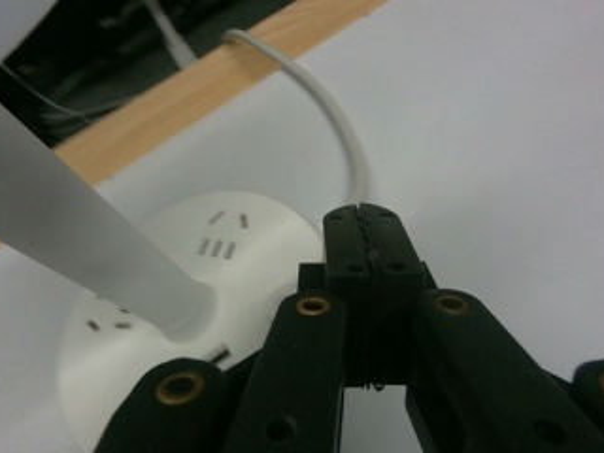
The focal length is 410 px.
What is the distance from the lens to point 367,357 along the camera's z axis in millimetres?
79

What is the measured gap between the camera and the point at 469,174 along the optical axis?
0.190 m

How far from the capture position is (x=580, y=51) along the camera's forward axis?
0.684ft

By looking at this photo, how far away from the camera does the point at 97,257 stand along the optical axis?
0.364ft

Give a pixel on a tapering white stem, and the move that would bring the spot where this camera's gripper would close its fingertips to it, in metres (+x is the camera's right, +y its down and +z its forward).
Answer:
(61, 221), offset (-0.072, -0.009, -0.013)

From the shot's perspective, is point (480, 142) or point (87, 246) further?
point (480, 142)

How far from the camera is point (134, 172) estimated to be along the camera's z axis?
258 mm

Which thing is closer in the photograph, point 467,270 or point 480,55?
point 467,270

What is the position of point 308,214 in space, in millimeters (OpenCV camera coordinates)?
(4, -6, 204)

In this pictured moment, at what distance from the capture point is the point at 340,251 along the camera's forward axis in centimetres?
8.5

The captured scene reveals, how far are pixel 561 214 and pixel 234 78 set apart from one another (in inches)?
9.33

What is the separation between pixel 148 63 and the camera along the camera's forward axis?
1562 millimetres

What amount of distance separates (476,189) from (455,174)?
1.3 centimetres

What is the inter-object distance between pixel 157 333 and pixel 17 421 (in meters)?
0.096

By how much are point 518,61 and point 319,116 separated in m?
0.112

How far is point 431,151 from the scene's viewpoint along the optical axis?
0.203 m

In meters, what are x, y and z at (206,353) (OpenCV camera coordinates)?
(-0.034, 0.046, 0.148)

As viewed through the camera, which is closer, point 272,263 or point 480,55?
point 272,263

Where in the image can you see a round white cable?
[335,123]
